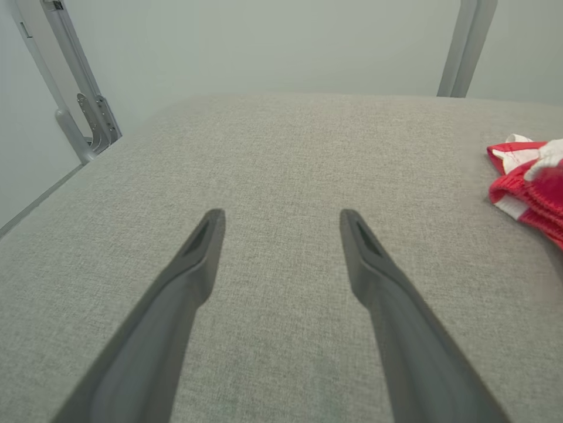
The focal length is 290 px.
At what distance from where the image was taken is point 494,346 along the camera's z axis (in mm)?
156

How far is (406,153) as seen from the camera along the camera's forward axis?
280mm

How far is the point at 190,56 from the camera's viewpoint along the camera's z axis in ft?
2.413

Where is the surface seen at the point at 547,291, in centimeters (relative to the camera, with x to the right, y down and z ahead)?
(16.1, 4.8, 17.2)

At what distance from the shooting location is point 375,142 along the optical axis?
298 mm

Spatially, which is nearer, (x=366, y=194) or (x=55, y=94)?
(x=366, y=194)

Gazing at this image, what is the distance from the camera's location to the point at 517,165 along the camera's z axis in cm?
21.5

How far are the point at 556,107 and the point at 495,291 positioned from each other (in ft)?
1.099

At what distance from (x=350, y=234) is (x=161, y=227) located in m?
0.185

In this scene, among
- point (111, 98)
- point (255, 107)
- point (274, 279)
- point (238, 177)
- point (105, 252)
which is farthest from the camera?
point (111, 98)

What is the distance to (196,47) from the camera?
0.719 metres

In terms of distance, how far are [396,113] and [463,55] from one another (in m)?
0.448

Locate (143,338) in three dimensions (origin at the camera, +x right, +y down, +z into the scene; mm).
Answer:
(-30, 27, 61)

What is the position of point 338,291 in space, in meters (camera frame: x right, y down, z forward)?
(0.036, 0.051, 0.184)

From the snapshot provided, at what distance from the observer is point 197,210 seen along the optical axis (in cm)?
24.3

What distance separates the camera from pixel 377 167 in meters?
0.266

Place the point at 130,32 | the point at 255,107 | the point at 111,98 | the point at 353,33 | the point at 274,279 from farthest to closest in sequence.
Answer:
the point at 111,98 > the point at 130,32 > the point at 353,33 > the point at 255,107 > the point at 274,279

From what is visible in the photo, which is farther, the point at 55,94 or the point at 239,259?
the point at 55,94

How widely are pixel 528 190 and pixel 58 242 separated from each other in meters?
0.362

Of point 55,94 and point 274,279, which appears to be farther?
point 55,94

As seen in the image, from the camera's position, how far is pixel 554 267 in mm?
182

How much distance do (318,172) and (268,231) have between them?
3.21 inches

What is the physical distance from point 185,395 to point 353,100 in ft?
1.276
